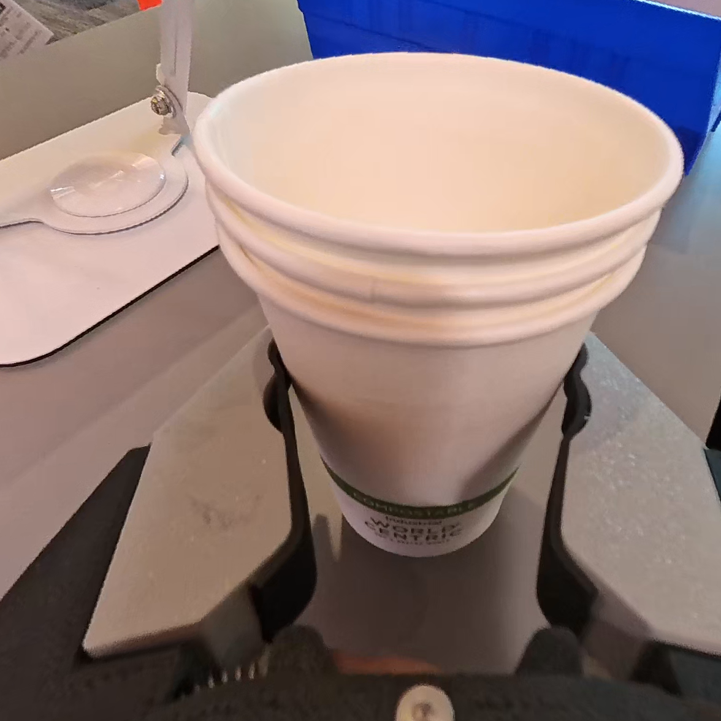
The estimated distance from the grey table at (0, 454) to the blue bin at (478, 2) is 32.6 cm.
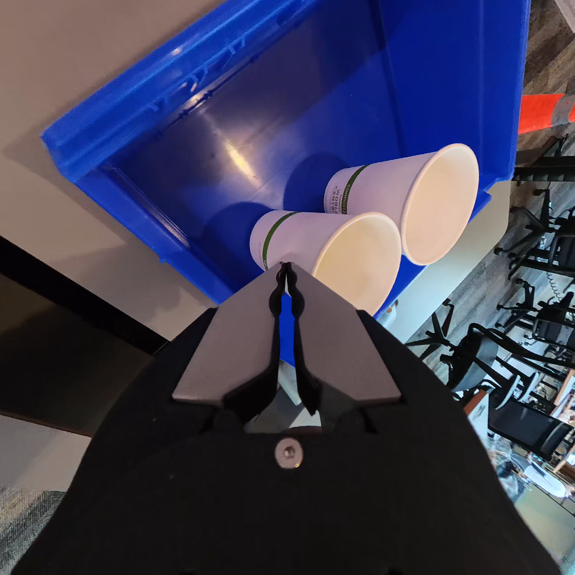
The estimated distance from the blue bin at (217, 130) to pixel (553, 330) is 394.8 cm.
